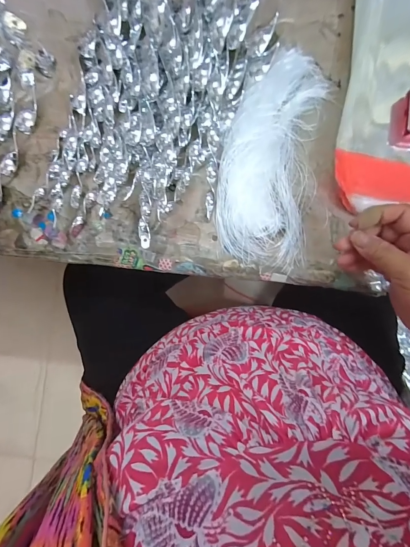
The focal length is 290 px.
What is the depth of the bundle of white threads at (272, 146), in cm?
35.1
